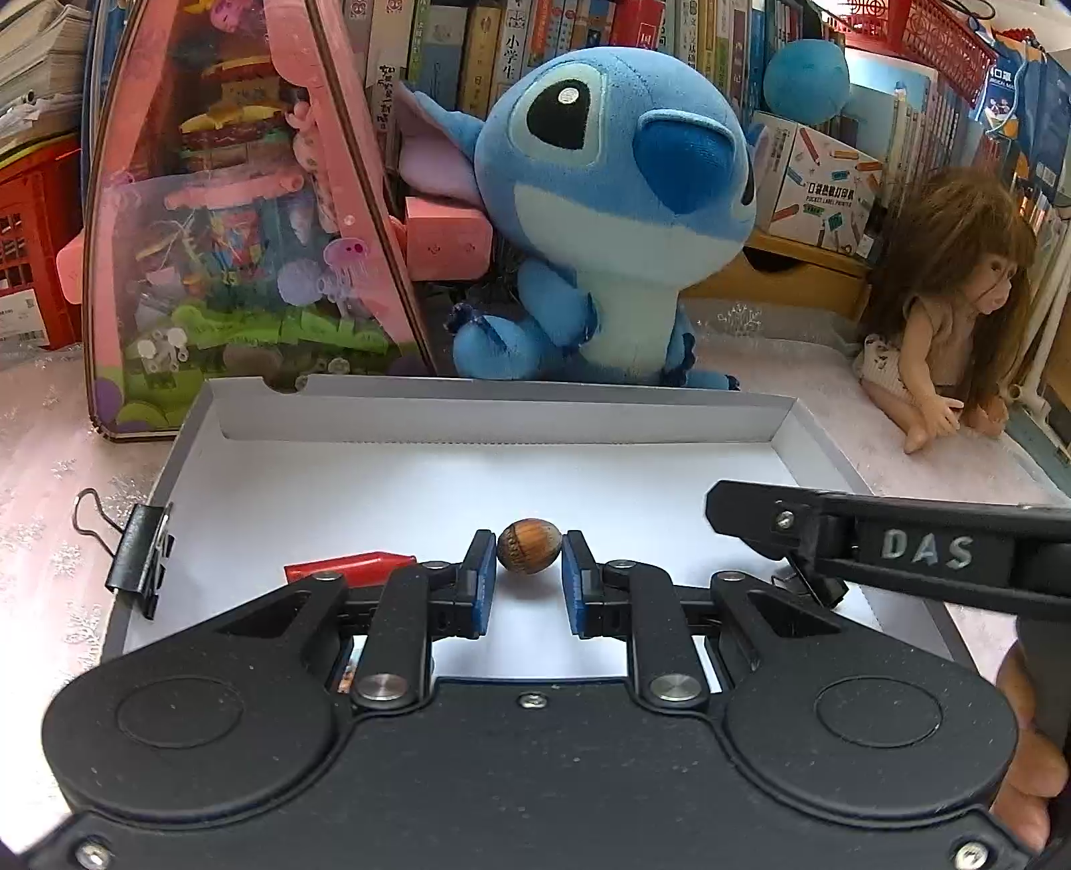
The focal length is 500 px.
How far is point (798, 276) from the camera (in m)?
0.360
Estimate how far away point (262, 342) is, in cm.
19.2
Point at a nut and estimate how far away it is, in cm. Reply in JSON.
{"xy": [528, 546], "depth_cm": 15.8}
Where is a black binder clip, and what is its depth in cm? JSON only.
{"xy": [136, 559], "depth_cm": 11.2}
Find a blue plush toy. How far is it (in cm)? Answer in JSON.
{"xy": [602, 221], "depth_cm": 19.3}
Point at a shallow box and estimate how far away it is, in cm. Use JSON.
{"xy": [823, 436], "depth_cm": 23.2}
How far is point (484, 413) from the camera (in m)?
0.217
